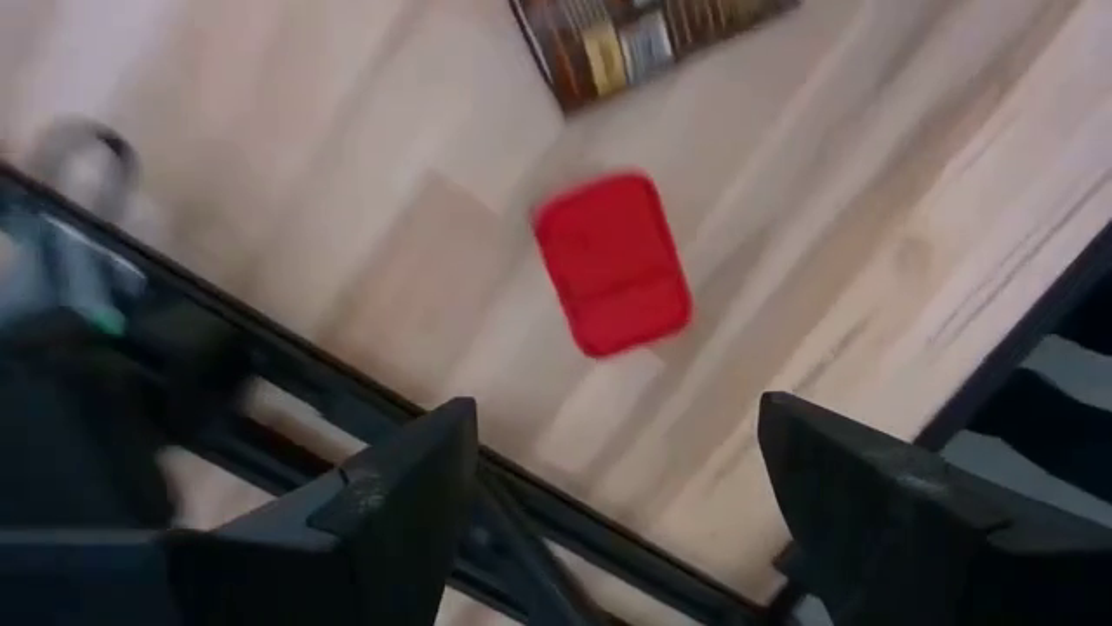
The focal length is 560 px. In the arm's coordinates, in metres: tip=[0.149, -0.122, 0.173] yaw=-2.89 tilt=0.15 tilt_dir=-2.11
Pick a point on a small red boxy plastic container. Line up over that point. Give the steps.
Small red boxy plastic container: at (610, 261)
Going straight down, the gripper lands at: (557, 301)
Error right in the image ≈ 0.020 m
Error up in the image ≈ 0.016 m
Image right, in the arm's axes = (cos(yaw), sin(yaw)) = (cos(-2.89), sin(-2.89)) = (-0.969, -0.249)
Image up, in the arm's axes = (-sin(yaw), cos(yaw)) = (0.249, -0.969)
Move = error right × image right + error up × image up = 0.020 × (-0.969, -0.249) + 0.016 × (0.249, -0.969) = (-0.015, -0.020) m
Goal = tip + move = (0.149, -0.122) + (-0.015, -0.020) = (0.134, -0.142) m
Distance to move = √((-0.015)² + (-0.020)²) = 0.025 m
Lined up before the move (within 0.02 m)? 0.025 ≥ 0.02, so no
